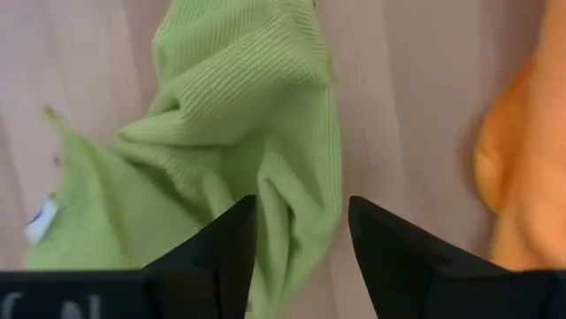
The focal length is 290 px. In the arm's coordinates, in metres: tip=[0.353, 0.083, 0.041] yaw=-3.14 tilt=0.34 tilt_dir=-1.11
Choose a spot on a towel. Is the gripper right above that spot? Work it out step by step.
Towel: at (234, 137)
Going straight down, the gripper lands at: (314, 199)
Error right in the image ≈ -0.035 m
Error up in the image ≈ 0.027 m
Image right, in the arm's axes = (cos(yaw), sin(yaw)) = (cos(-3.14), sin(-3.14)) = (-1.000, -0.002)
Image up, in the arm's axes = (-sin(yaw), cos(yaw)) = (0.002, -1.000)
Move = error right × image right + error up × image up = -0.035 × (-1.000, -0.002) + 0.027 × (0.002, -1.000) = (0.035, -0.027) m
New position = tip + move = (0.353, 0.083) + (0.035, -0.027) = (0.388, 0.056) m
Distance to move = √(0.035² + (-0.027)²) = 0.044 m
Lined up (within 0.02 m)? 0.044 ≥ 0.02, so no
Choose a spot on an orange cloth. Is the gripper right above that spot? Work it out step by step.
Orange cloth: at (519, 154)
Going straight down, the gripper lands at: (314, 199)
Error right in the image ≈ 0.093 m
Error up in the image ≈ 0.020 m
Image right, in the arm's axes = (cos(yaw), sin(yaw)) = (cos(-3.14), sin(-3.14)) = (-1.000, -0.002)
Image up, in the arm's axes = (-sin(yaw), cos(yaw)) = (0.002, -1.000)
Move = error right × image right + error up × image up = 0.093 × (-1.000, -0.002) + 0.020 × (0.002, -1.000) = (-0.093, -0.020) m
New position = tip + move = (0.353, 0.083) + (-0.093, -0.020) = (0.260, 0.063) m
Distance to move = √((-0.093)² + (-0.020)²) = 0.095 m
Lined up (within 0.02 m)? 0.095 ≥ 0.02, so no
